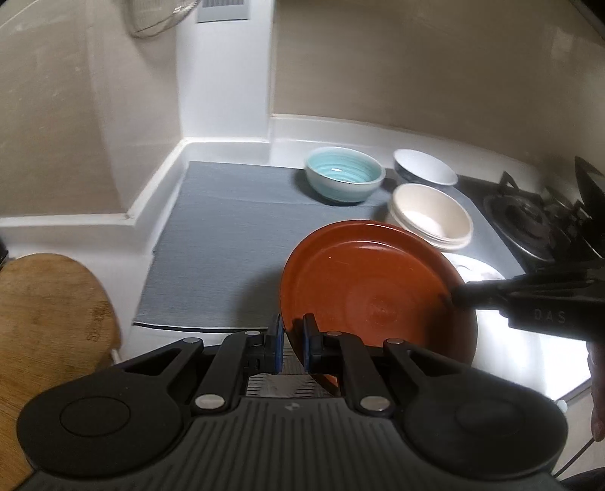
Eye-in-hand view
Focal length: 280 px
Which one is closer up, pixel [201, 329] or pixel [503, 185]? Tell me briefly. Depth-wise, of pixel [201, 329] and pixel [503, 185], the nearer is pixel [201, 329].
How much distance separates the camera from pixel [53, 302]? Roughly is fine. Tell me briefly. The depth of pixel [53, 302] is 22 cm.
Estimate the distance between the camera and pixel [515, 133]. Roughly is fine. Answer in a sentence. Seen from the camera, pixel [515, 133] lies at a depth of 54 cm.
what is distance of pixel [263, 159] to the camera
Roughly is fine. Tell me briefly. Along the camera's viewing axis, pixel [263, 159] is 45 cm out.
If I'm looking through this camera, how far away is pixel [535, 258]? Roughly is fine. Tell me briefly. The camera sees pixel [535, 258] at a depth of 37 cm.
